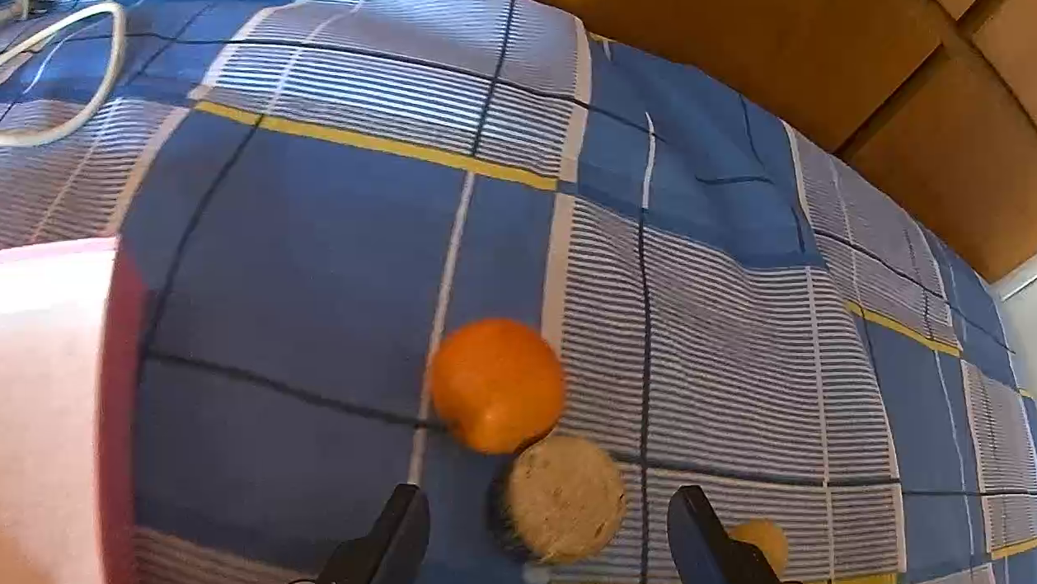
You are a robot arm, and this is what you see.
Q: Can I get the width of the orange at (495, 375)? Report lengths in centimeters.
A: 3.6
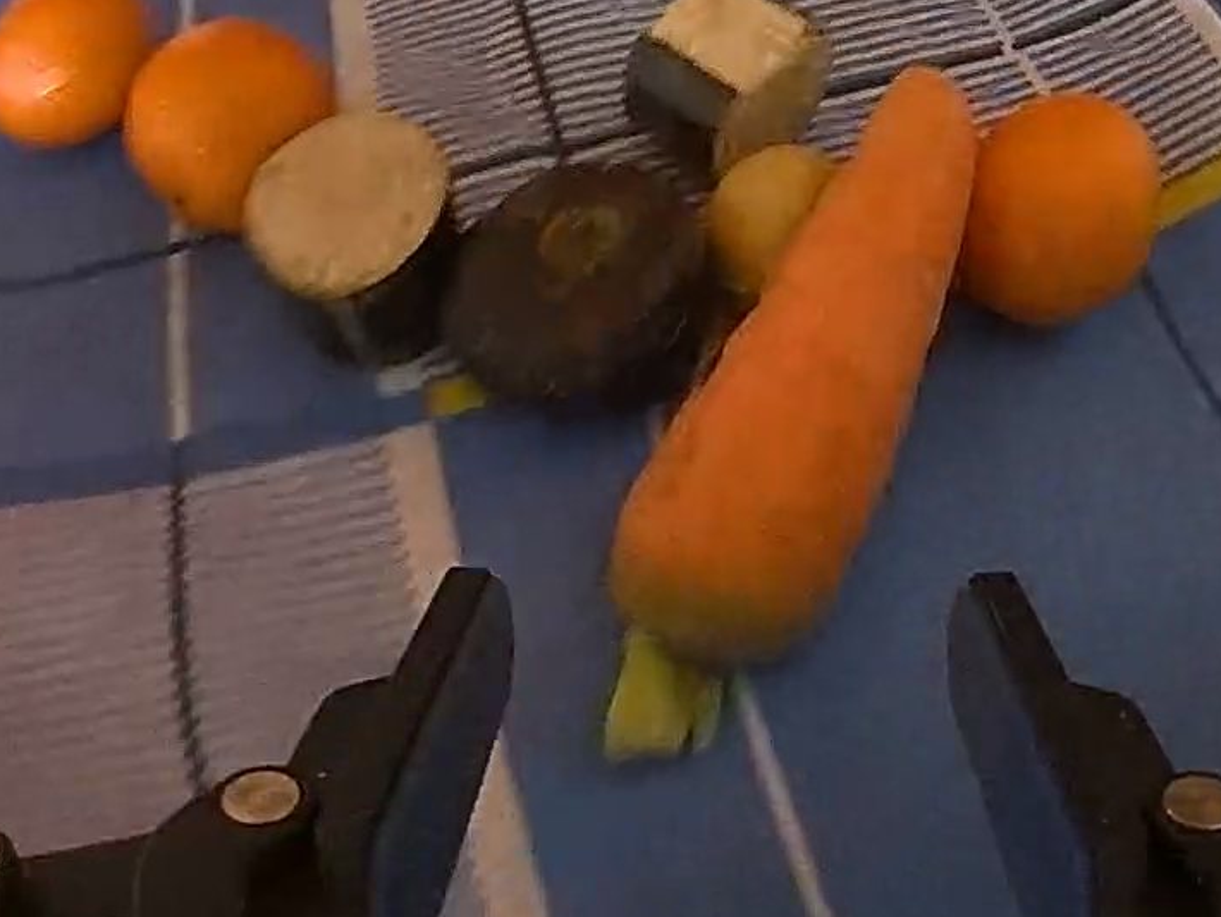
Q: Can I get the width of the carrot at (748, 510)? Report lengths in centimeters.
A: 2.5
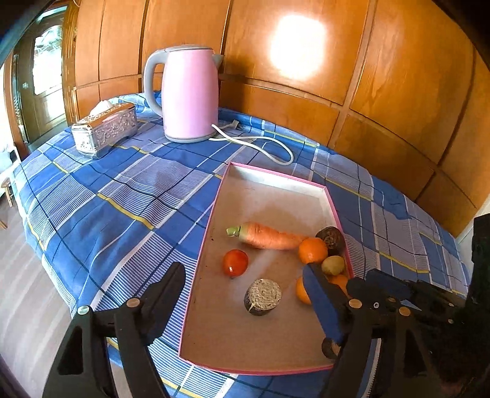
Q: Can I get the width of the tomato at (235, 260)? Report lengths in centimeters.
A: 2.9
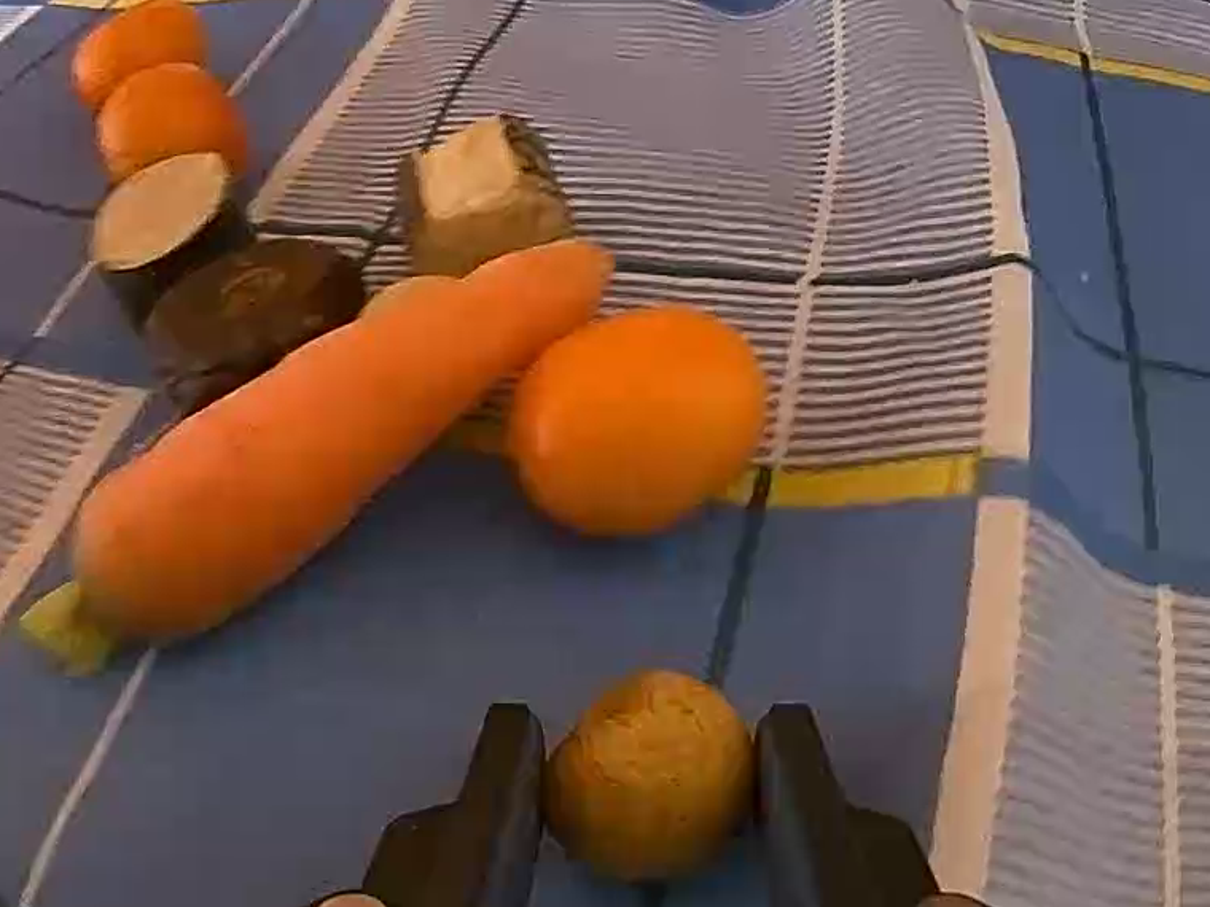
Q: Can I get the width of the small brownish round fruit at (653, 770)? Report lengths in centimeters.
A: 2.3
